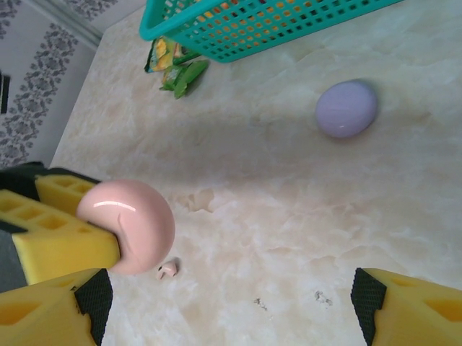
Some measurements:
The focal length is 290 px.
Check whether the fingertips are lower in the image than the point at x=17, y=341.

no

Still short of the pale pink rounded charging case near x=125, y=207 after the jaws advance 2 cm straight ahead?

yes

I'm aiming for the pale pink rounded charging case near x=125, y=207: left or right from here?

left

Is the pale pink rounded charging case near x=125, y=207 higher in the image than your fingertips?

yes

